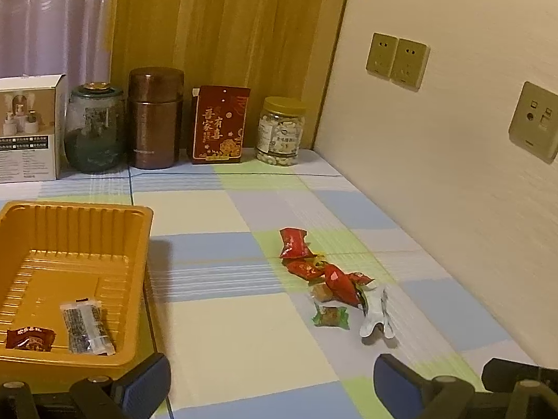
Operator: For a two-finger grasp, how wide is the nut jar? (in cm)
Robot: 9.8
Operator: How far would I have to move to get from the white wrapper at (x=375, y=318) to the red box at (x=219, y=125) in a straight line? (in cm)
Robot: 51.0
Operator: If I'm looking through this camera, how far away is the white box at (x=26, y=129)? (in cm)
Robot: 55.6
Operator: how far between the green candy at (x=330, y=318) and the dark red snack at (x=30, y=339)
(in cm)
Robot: 33.5
